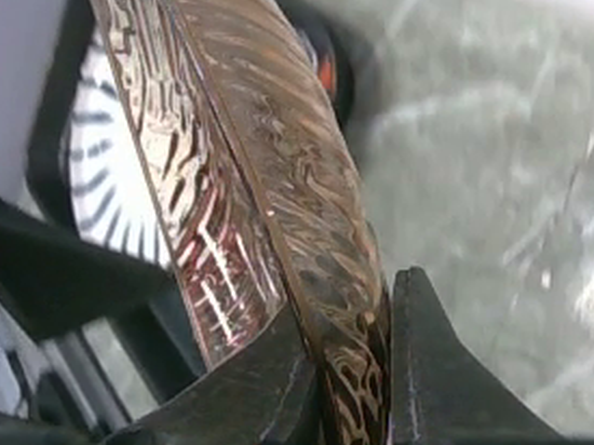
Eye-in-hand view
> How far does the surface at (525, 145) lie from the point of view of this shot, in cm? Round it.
33cm from the camera.
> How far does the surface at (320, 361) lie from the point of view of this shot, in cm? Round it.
10cm from the camera.
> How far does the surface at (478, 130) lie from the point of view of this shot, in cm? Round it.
35cm from the camera.
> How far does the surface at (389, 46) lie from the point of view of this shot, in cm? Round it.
40cm from the camera.
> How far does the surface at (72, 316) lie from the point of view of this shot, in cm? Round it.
37cm from the camera.
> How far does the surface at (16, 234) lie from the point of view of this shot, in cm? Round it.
35cm from the camera.
